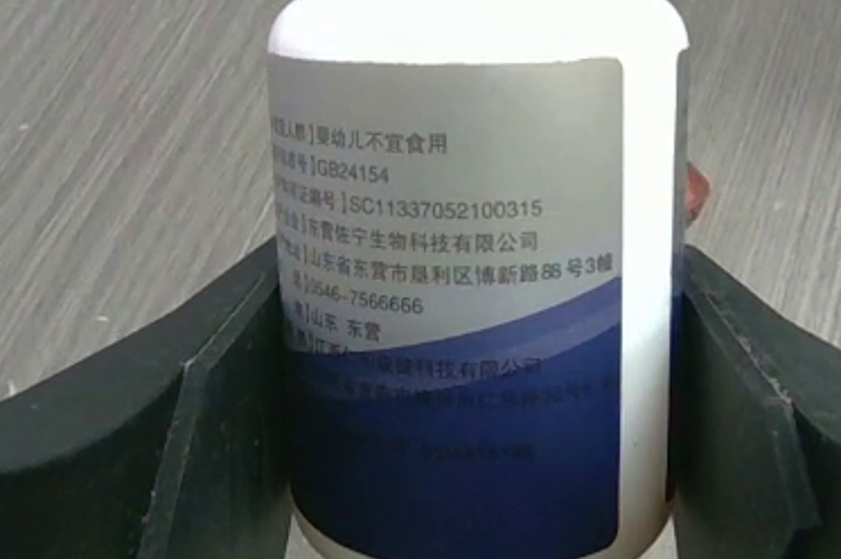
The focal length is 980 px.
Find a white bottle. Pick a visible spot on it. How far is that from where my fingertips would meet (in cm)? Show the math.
Where the fingertips would meet: pixel (477, 262), depth ≈ 14.9 cm
White bottle: pixel (474, 73), depth ≈ 9.7 cm
Forward = object depth − fingertip depth = 9.7 − 14.9 = -5.2 cm
Right of the fingertips ≈ 0.1 cm
Down from the fingertips ≈ -2.5 cm
Straight-line distance = √(forward² + right² + down²) = √((-5.2)² + 0.1² + (-2.5)²) = 5.8 cm
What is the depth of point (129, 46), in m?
0.394
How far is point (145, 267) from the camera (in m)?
0.352
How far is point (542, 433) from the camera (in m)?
0.104
